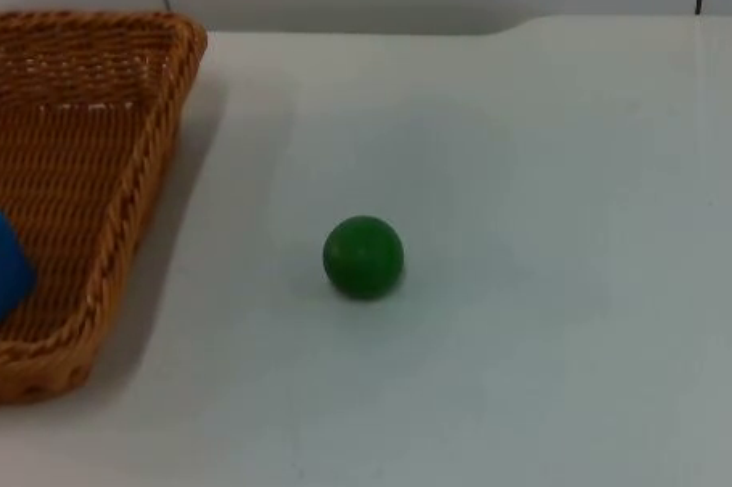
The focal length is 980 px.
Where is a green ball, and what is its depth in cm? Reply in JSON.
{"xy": [364, 256], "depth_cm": 52.5}
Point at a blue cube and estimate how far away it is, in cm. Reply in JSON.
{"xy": [2, 272], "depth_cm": 51.2}
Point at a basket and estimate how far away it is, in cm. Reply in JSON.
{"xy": [78, 94], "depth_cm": 64.8}
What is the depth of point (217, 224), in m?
0.595
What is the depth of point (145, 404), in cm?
50.6
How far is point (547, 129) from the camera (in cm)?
64.4
